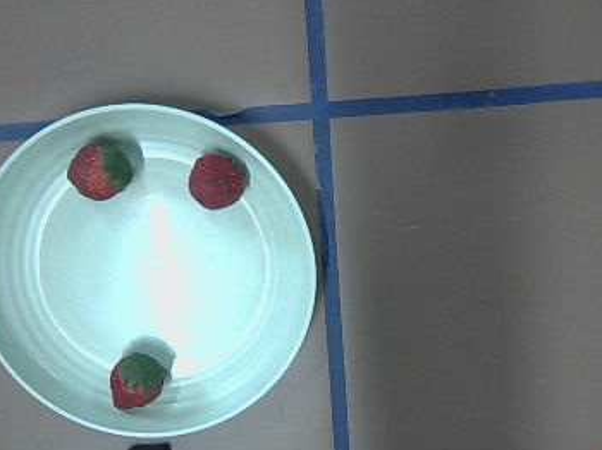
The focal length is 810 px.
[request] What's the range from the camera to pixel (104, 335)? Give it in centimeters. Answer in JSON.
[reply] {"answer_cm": 49.4}
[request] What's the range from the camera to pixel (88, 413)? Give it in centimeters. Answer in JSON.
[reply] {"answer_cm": 48.9}
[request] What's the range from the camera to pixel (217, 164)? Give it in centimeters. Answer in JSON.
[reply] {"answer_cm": 45.3}
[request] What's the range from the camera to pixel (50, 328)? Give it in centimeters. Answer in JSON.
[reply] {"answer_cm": 49.1}
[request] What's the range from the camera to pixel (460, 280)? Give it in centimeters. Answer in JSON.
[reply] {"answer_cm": 48.3}
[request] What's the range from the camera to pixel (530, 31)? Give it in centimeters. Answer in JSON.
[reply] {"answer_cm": 45.7}
